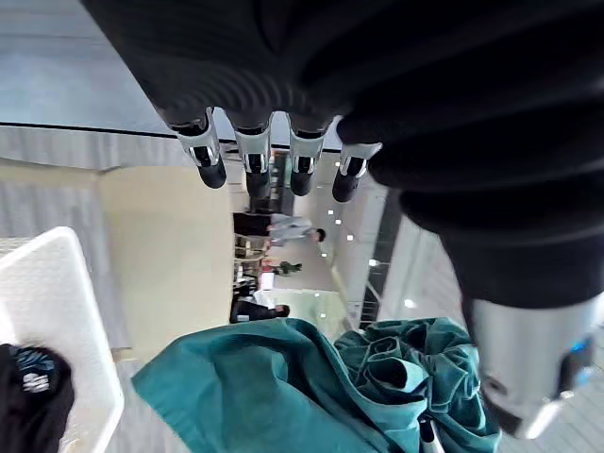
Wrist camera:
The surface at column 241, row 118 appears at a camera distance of 9.3 centimeters.
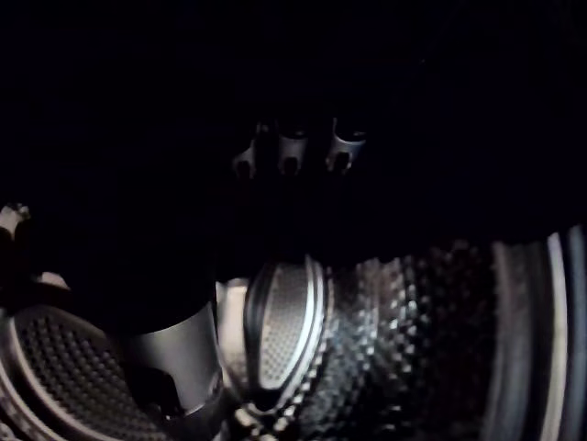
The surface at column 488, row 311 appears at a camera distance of 20.6 centimeters.
